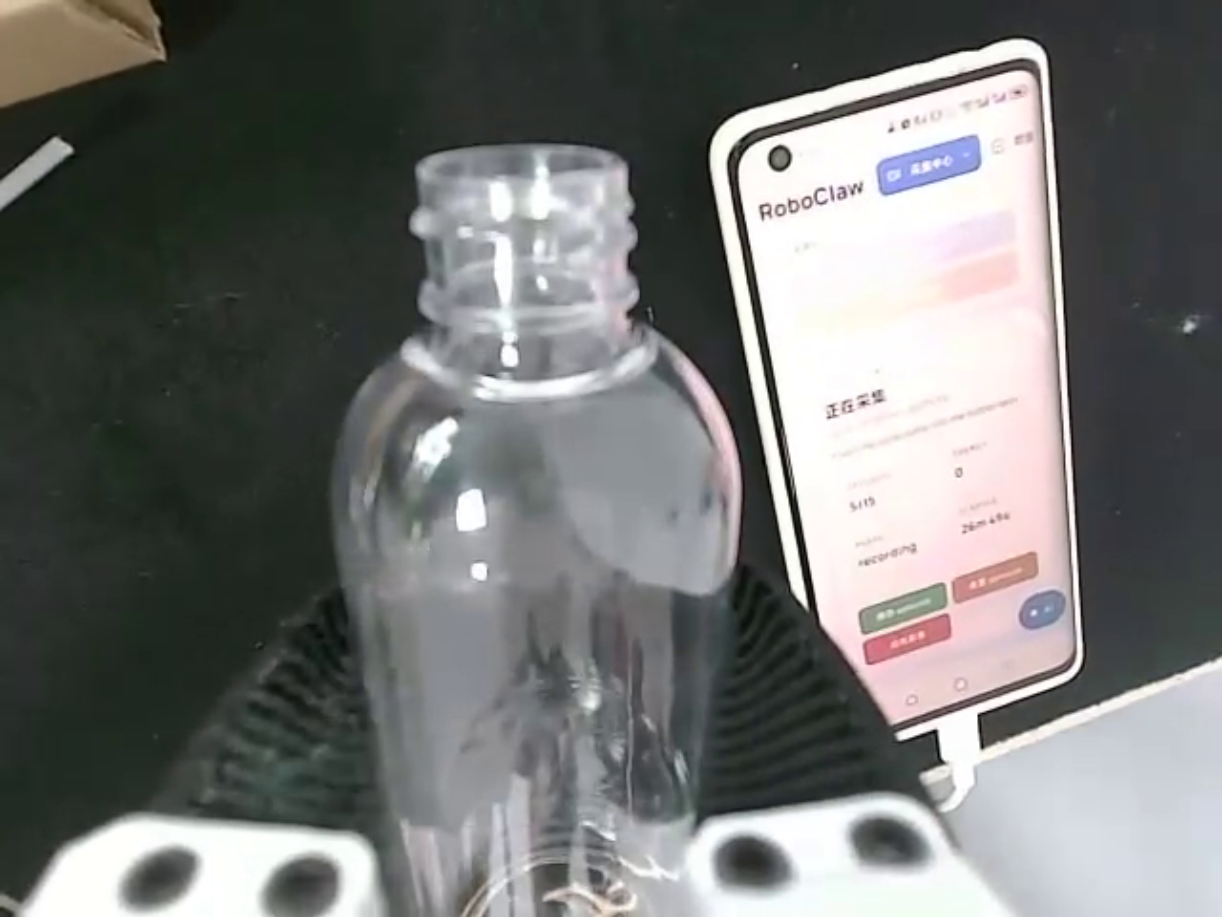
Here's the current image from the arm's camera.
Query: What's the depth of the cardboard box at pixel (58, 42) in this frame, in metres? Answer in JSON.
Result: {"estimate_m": 0.12}
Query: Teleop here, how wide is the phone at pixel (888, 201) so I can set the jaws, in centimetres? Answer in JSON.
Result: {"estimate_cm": 7}
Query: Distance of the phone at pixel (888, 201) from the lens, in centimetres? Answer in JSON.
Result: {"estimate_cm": 18}
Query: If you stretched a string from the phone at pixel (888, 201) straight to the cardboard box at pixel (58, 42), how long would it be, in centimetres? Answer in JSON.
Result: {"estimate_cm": 15}
